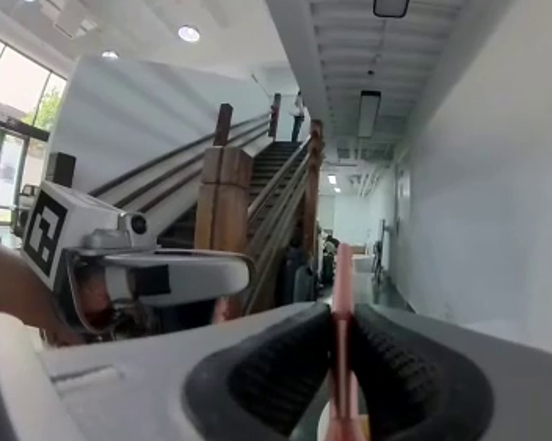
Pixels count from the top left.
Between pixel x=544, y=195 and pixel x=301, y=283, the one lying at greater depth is pixel x=301, y=283.
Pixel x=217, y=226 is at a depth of 99.0 centimetres.
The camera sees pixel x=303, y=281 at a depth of 246.6 centimetres.
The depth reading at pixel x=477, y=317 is 101.6 centimetres.
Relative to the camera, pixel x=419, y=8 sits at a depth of 113.5 centimetres.
